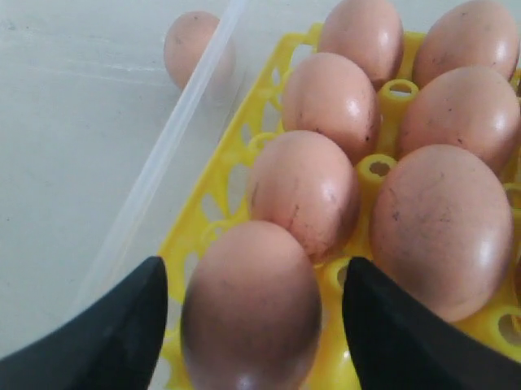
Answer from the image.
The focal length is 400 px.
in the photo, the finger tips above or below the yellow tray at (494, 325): above
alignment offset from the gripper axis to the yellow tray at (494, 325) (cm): 7 to the right, then 1 down
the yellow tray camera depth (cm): 12
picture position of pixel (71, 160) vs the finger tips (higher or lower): higher
